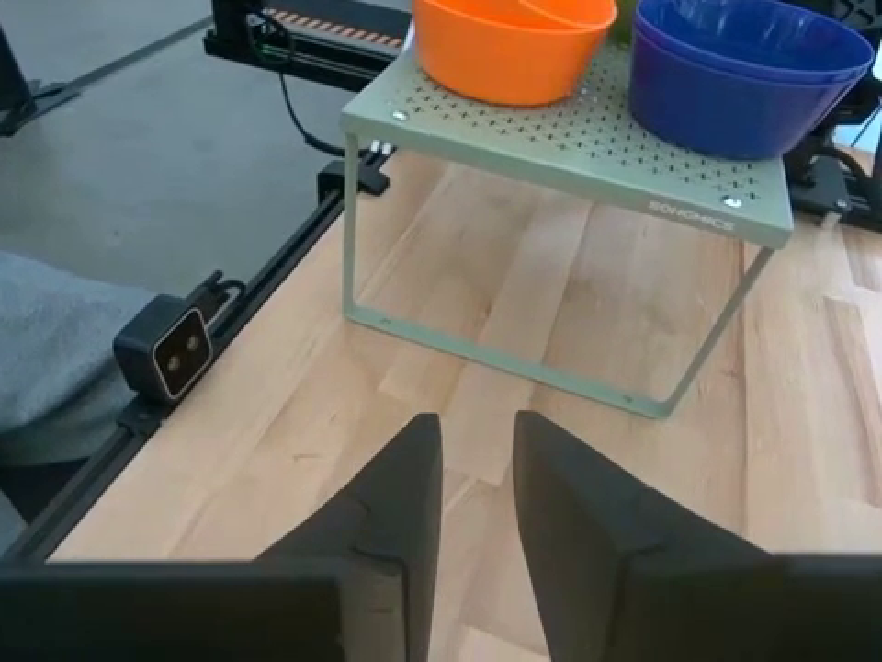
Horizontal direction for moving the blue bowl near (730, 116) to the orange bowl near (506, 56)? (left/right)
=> left
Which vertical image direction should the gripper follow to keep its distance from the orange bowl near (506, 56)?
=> down
